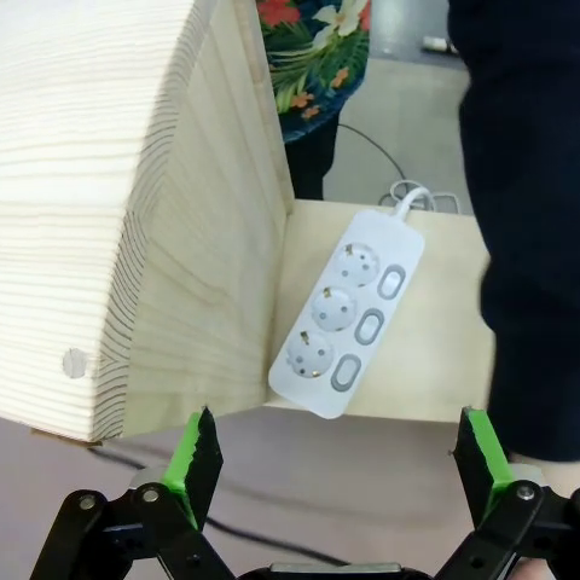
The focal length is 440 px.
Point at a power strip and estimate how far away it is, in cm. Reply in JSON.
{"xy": [335, 337], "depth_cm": 35.5}
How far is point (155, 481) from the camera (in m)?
0.10
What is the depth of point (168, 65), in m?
0.12
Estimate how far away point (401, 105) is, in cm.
151.8
